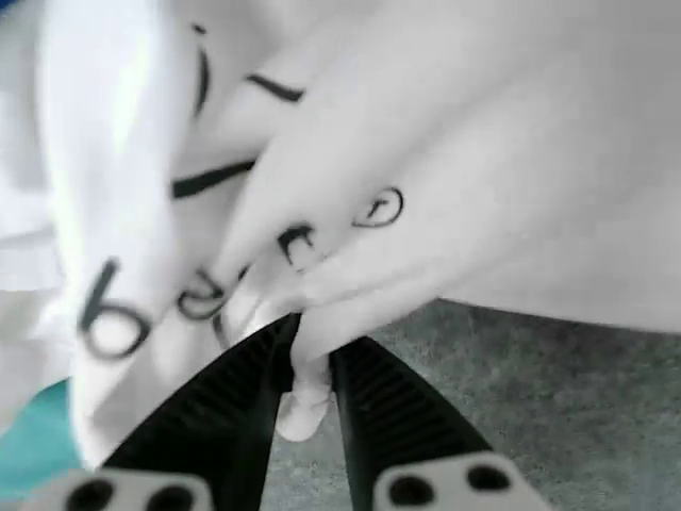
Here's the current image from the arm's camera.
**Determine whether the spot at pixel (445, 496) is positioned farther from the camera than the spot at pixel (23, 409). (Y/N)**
N

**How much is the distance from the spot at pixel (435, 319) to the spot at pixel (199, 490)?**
11.0 centimeters

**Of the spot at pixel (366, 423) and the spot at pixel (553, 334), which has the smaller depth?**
the spot at pixel (366, 423)

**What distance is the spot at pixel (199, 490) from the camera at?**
7.7 centimeters

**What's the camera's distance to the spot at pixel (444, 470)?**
8.1 centimeters

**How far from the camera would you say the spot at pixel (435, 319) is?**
17.0 centimeters

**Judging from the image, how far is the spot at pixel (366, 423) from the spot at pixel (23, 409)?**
14.7 centimeters

